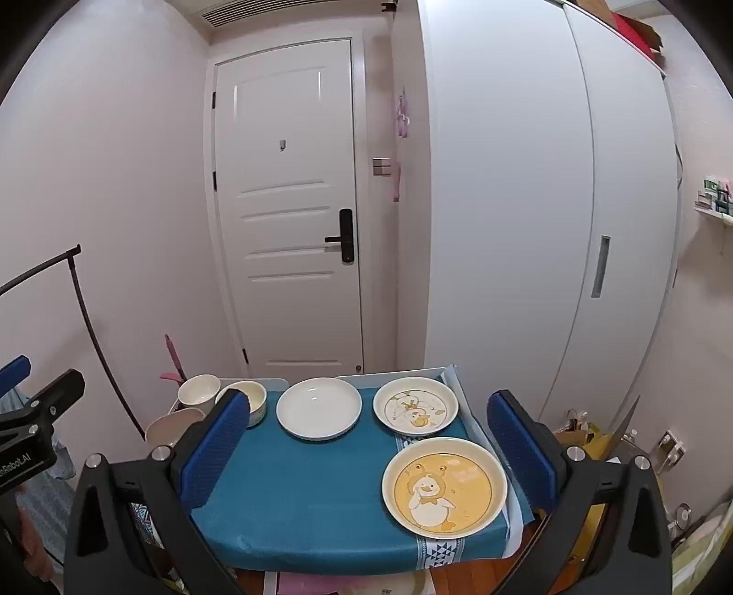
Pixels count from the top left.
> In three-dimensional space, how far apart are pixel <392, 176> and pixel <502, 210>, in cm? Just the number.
83.9
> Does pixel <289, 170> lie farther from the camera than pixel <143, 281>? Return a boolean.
true
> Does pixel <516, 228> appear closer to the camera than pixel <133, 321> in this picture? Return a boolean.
true
